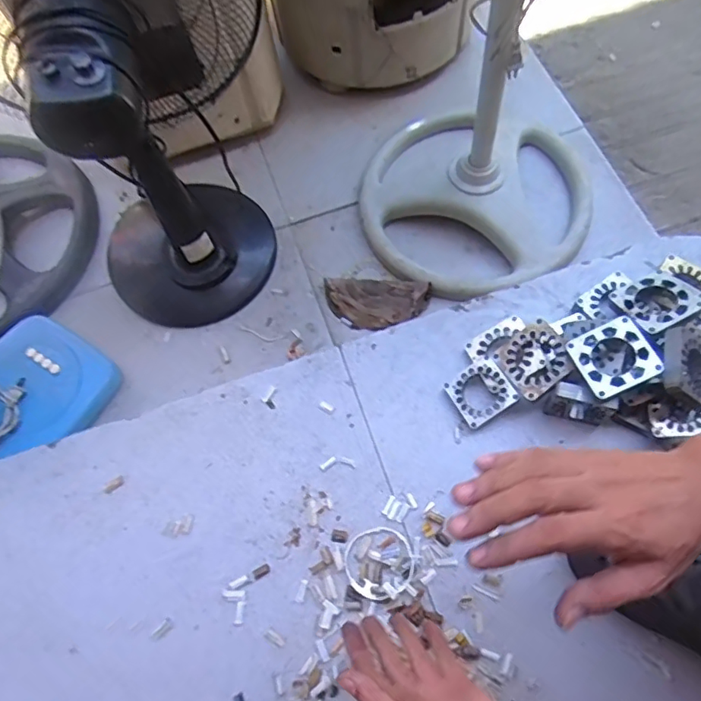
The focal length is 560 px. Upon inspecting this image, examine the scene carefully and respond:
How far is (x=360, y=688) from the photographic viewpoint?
1.292ft

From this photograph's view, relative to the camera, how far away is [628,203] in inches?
39.77

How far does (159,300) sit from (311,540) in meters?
0.555

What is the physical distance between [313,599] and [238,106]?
2.891 feet

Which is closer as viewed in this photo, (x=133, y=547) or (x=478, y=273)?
(x=133, y=547)

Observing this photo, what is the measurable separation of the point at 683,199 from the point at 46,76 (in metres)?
1.092

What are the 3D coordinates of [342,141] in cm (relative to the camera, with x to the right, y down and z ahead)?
(-1.4, -41.5, 114.0)

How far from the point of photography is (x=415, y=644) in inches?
18.69

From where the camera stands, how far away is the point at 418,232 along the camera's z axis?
100.8 cm

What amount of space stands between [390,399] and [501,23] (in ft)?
1.531

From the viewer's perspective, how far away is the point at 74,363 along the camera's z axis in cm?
92.7

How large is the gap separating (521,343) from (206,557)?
0.437 m

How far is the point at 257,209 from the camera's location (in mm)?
1075

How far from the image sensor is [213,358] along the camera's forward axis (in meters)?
0.946

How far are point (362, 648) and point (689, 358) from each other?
455 mm

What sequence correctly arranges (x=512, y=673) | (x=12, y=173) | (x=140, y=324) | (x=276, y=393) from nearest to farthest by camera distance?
(x=512, y=673) < (x=276, y=393) < (x=140, y=324) < (x=12, y=173)

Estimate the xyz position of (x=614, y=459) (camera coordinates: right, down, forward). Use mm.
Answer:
(170, 71, 349)

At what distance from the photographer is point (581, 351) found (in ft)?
1.995

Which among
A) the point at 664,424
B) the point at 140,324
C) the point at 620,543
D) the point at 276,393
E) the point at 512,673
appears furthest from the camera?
the point at 140,324

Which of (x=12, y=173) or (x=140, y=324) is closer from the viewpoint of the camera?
(x=140, y=324)

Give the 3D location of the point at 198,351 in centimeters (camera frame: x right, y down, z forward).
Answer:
(-25.8, 0.3, 95.7)

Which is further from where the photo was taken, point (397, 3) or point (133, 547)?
point (397, 3)

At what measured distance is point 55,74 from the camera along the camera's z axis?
0.580 m
